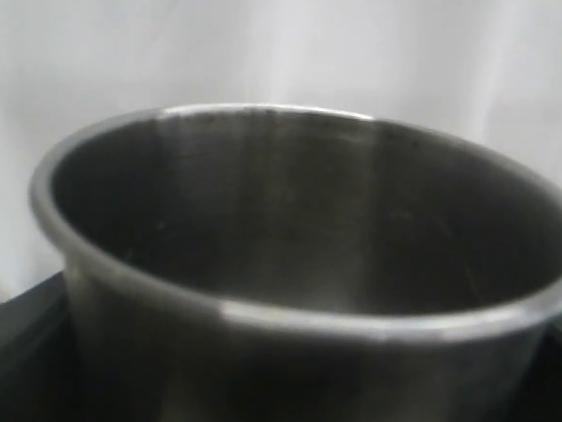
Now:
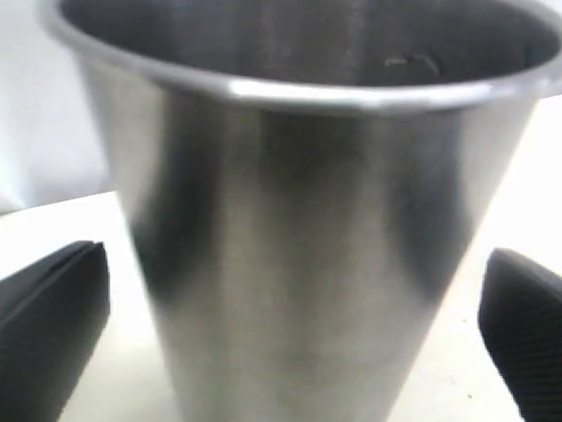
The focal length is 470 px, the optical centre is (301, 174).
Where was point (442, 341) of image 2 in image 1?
out of view
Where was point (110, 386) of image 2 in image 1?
out of view
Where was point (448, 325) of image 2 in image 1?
out of view
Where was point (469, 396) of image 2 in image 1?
out of view
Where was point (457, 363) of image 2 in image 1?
out of view
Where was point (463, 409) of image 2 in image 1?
out of view
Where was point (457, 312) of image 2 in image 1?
out of view
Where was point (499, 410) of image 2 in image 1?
out of view
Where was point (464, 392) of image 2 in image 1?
out of view
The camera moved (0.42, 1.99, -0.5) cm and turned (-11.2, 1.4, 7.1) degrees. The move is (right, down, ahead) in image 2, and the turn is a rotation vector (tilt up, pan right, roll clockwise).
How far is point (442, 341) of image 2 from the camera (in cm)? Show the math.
Same point in image 1: out of view, so can't triangulate
Estimated depth ≈ 20.0 cm
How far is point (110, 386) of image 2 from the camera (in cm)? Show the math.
Same point in image 1: out of view, so can't triangulate
Estimated depth ≈ 17.3 cm
